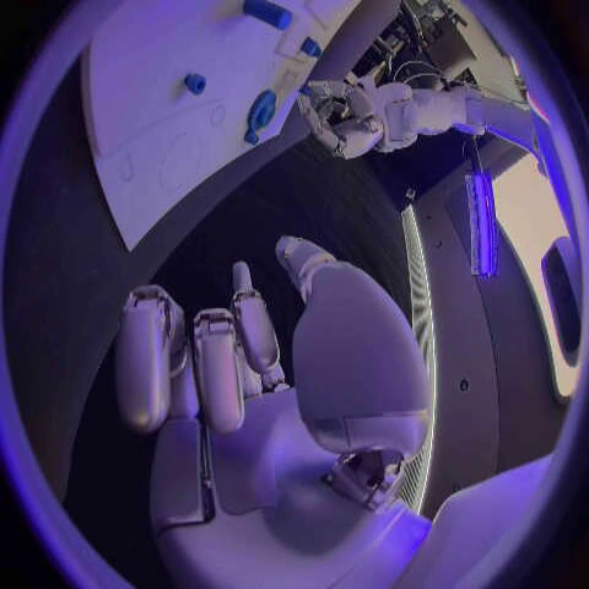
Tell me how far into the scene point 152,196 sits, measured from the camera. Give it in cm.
13.3 cm.
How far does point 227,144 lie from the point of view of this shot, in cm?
20.4 cm.
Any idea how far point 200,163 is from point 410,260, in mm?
2785 mm.
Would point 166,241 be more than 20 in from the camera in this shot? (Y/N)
N.
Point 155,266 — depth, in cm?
22.7 cm.
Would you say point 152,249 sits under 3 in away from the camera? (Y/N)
N.
